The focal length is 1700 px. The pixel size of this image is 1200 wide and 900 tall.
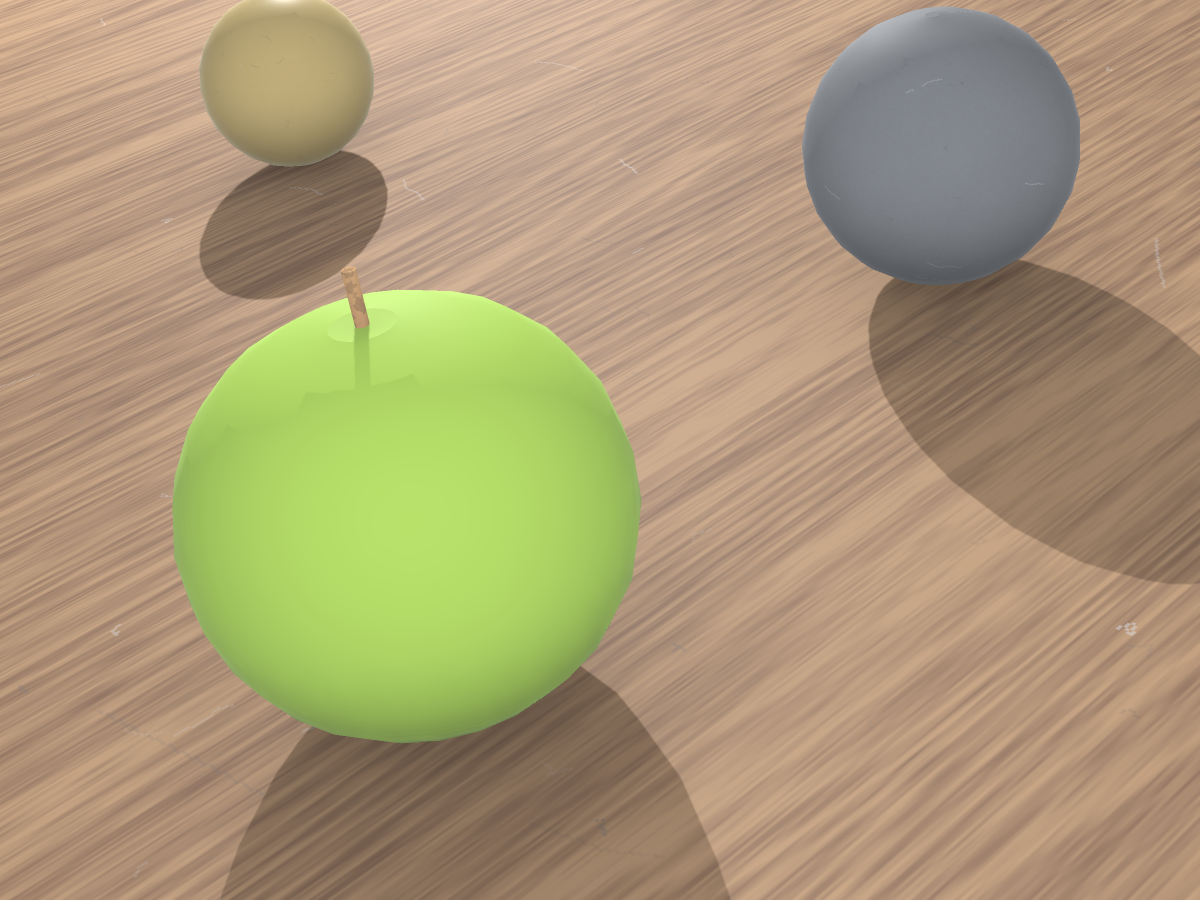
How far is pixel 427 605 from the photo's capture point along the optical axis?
0.27 metres

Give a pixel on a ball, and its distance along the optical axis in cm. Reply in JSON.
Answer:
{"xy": [286, 80], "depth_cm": 53.4}

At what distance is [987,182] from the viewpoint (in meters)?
0.39

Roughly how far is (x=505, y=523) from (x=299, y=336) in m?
0.05

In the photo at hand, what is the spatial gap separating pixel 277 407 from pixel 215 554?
0.084 feet

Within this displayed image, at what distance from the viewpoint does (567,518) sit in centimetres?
27.4

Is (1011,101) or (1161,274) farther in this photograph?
(1161,274)

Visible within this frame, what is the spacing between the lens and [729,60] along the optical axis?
596mm

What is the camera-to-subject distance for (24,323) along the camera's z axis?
49.5cm

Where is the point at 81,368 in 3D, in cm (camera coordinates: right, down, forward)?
(-14.1, -2.2, 46.3)

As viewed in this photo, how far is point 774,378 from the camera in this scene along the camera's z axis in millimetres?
401

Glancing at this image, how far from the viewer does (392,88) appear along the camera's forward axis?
2.057 ft

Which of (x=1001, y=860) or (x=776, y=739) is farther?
(x=776, y=739)

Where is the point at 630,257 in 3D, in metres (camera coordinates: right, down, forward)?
(0.008, -0.053, 0.470)

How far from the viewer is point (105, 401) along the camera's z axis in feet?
1.46

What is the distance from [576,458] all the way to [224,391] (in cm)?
6.1

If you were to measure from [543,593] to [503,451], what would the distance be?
0.079ft

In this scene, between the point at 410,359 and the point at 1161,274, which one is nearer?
the point at 410,359
